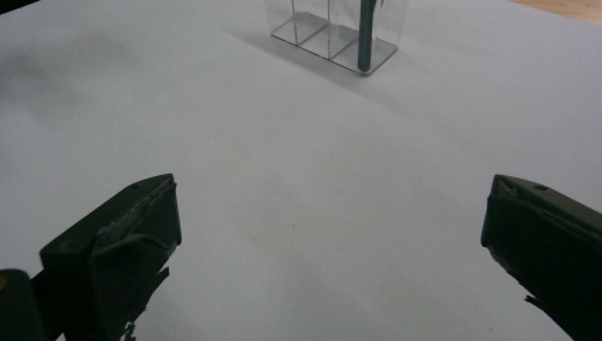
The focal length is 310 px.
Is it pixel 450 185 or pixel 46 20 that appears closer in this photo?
pixel 450 185

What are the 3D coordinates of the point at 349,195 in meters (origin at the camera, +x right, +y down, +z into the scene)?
(0.035, 0.017, 0.212)

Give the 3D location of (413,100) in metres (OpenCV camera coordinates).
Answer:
(0.096, -0.060, 0.259)

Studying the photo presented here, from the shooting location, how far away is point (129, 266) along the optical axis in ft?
0.21

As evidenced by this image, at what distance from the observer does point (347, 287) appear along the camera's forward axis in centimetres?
17.8

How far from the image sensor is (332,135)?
0.24 m

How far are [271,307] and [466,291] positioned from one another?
11.0 cm

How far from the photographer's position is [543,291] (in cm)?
7.0

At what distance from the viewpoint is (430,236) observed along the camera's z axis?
0.19 m

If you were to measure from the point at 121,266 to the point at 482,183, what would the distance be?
217 millimetres

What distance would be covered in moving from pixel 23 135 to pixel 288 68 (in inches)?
9.73

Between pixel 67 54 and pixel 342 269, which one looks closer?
pixel 342 269

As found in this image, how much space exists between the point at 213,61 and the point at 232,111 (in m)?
0.08

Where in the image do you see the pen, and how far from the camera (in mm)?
(367, 33), 244 mm

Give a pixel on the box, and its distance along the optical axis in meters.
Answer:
(323, 27), 0.271 meters

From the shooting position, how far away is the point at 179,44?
0.34 meters

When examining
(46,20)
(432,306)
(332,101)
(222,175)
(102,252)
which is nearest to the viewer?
(102,252)

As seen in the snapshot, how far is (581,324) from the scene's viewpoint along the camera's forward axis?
0.06 metres

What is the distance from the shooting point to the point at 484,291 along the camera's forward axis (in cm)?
17.1
